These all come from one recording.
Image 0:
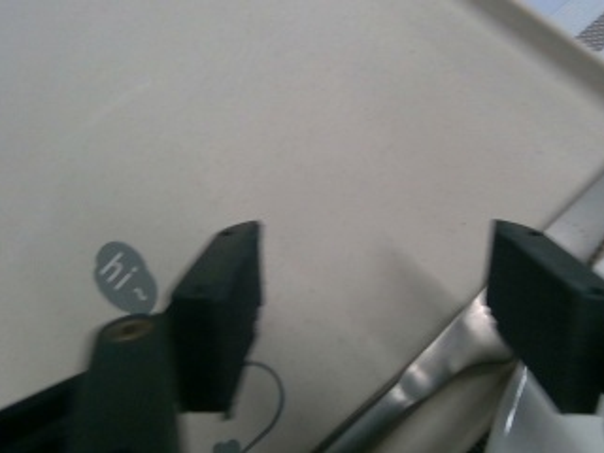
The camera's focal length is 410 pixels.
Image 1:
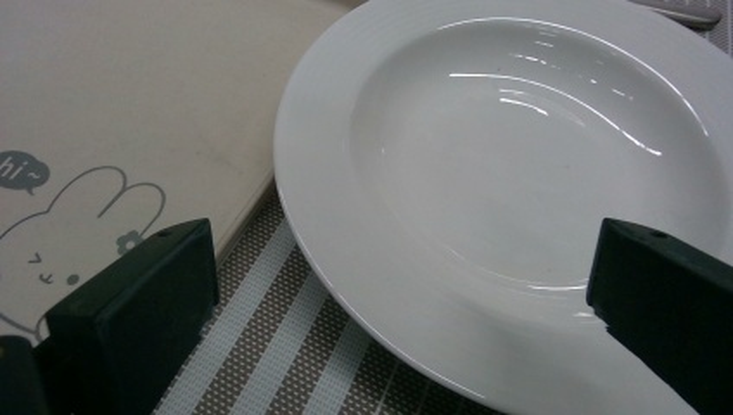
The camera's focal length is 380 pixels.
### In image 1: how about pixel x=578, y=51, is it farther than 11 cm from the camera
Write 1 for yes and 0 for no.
1

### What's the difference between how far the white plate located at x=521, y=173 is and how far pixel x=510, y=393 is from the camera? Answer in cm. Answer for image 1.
6.9 cm

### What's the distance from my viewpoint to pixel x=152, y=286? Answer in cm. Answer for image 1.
6.5 cm

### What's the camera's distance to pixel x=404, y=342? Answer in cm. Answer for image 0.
13.2 cm

